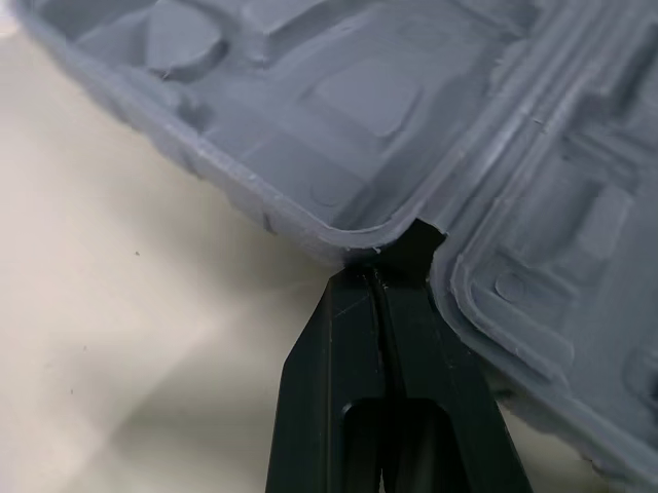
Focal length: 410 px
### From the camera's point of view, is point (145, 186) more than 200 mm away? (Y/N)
N

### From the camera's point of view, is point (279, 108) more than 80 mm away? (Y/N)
Y

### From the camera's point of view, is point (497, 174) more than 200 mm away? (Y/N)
N

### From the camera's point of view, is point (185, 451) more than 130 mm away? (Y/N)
N

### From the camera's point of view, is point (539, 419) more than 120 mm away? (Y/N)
N

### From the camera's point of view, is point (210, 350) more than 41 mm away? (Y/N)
Y

